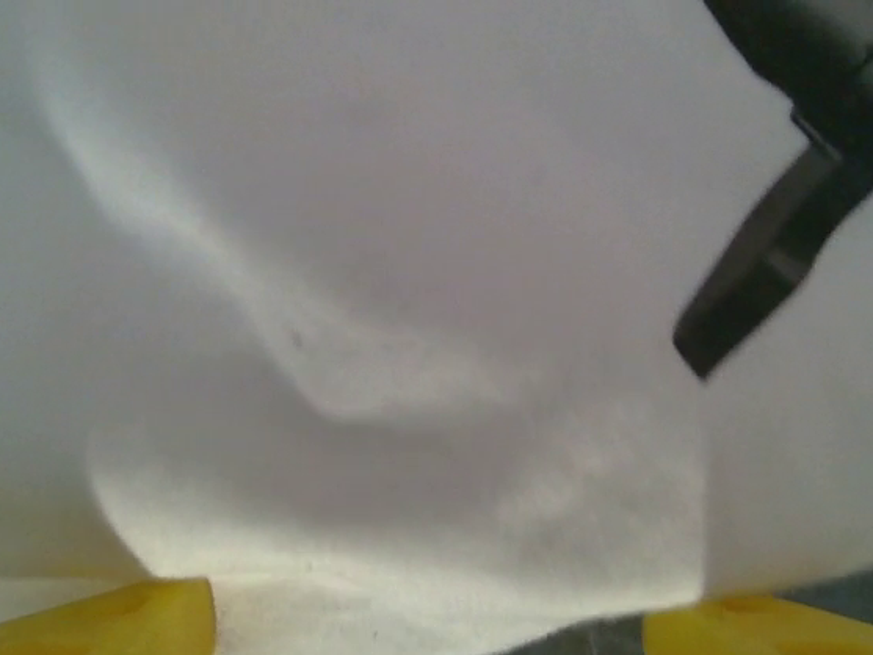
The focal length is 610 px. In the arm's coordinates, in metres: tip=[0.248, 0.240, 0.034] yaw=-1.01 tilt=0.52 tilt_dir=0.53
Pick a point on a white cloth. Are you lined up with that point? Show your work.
White cloth: at (375, 455)
Where the gripper would land: (429, 590)
Gap right in the image ≈ -0.009 m
Gap up in the image ≈ 0.022 m
Image right, in the arm's axes = (cos(yaw), sin(yaw)) = (cos(-1.01), sin(-1.01)) = (0.532, -0.847)
Image up, in the arm's axes = (-sin(yaw), cos(yaw)) = (0.847, 0.532)
Move = gap right × image right + gap up × image up = -0.009 × (0.532, -0.847) + 0.022 × (0.847, 0.532) = (0.014, 0.019) m
Target = tip + move = (0.248, 0.240) + (0.014, 0.019) = (0.262, 0.259) m
Length of the move = √(0.014² + 0.019²) = 0.024 m
Lined up (within 0.02 m)? 0.024 ≥ 0.02, so no
